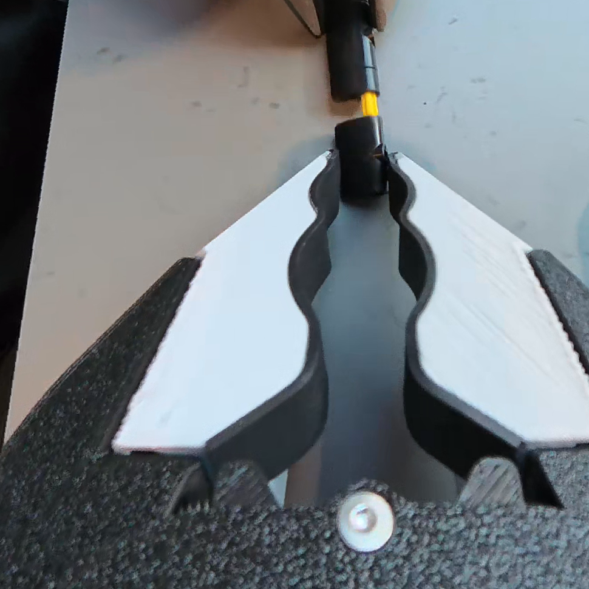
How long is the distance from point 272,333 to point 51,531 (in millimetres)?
35

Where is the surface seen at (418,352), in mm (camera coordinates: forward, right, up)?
(76, 20, -8)

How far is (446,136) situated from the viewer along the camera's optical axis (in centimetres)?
14.5

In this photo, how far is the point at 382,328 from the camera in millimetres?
147

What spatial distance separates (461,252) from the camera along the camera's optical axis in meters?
0.092

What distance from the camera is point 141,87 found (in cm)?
16.0

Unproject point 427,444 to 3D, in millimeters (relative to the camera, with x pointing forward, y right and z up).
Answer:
(79, 22, -22)

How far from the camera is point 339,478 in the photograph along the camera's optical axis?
5.81 inches

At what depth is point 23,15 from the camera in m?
0.169

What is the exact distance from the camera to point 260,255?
3.82 inches

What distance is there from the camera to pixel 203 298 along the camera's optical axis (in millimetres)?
90

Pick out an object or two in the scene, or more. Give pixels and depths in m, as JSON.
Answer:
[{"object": "small black connector", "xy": [359, 139], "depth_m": 0.142}]
